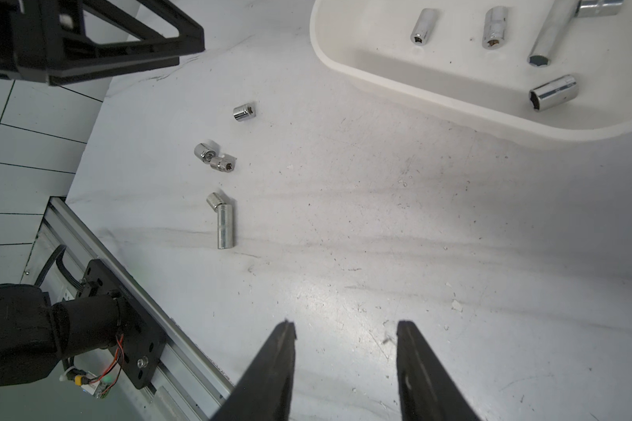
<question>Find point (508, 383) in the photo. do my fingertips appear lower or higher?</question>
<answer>In the photo, the fingertips appear higher than point (508, 383).</answer>
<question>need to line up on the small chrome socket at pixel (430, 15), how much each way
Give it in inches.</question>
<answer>Approximately 3.1 inches right and 4.4 inches up.</answer>
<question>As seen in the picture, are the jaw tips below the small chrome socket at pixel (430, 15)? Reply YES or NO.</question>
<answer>YES.</answer>
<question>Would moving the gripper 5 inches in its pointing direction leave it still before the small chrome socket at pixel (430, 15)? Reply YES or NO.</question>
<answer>YES</answer>
